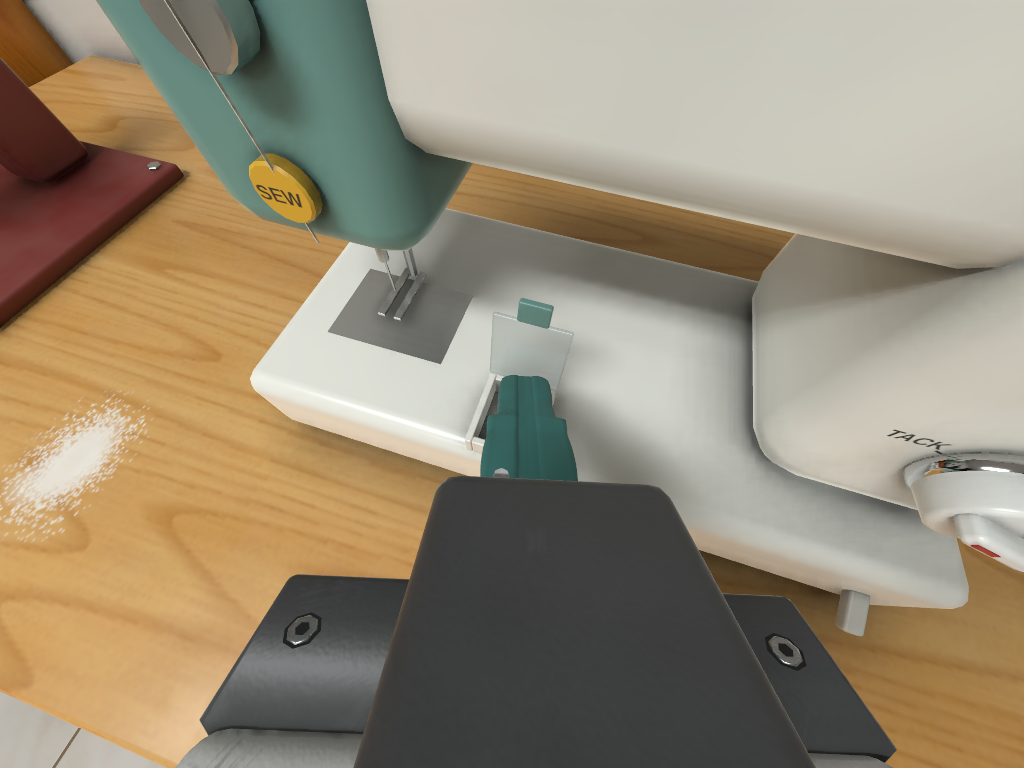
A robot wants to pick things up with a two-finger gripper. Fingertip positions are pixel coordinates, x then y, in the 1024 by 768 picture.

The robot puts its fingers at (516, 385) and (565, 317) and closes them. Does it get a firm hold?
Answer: Yes

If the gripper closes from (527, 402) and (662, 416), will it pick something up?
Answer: No

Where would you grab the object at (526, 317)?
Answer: [[470, 338], [593, 349]]

